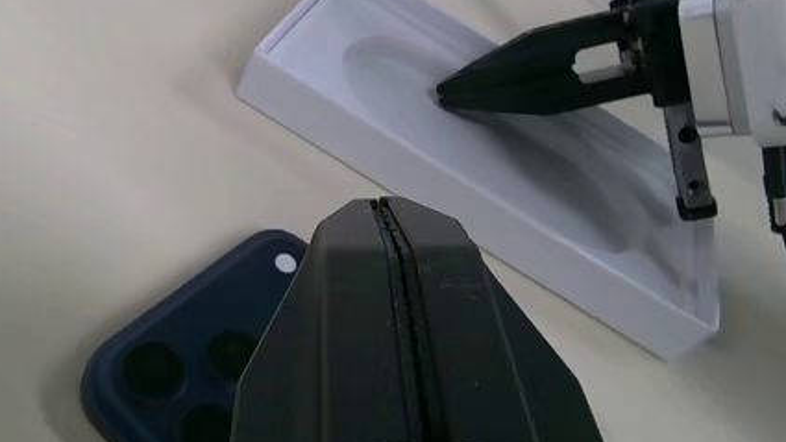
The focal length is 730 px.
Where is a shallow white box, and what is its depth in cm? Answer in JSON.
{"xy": [564, 196], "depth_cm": 26.2}
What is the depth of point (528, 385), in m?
0.064
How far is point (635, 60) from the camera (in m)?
0.237
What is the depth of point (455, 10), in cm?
32.4
